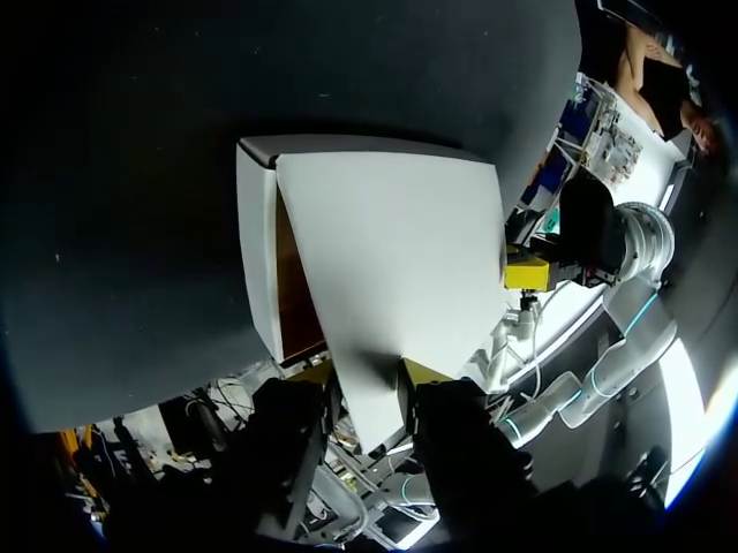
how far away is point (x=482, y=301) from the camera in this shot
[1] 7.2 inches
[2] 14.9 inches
1
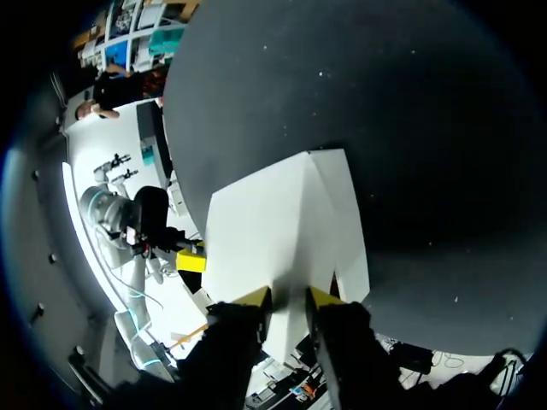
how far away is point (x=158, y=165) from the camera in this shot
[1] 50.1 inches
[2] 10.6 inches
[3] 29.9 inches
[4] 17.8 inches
1
